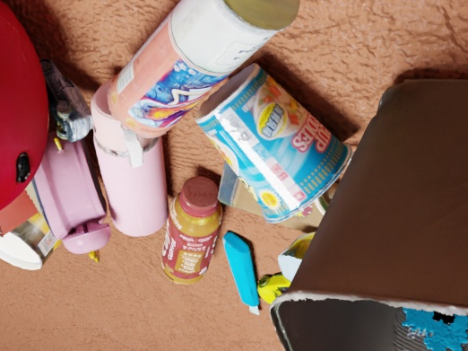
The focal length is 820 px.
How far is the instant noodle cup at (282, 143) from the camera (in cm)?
69.6
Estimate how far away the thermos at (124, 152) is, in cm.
82.9
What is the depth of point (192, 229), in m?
0.88
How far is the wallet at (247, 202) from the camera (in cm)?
80.8
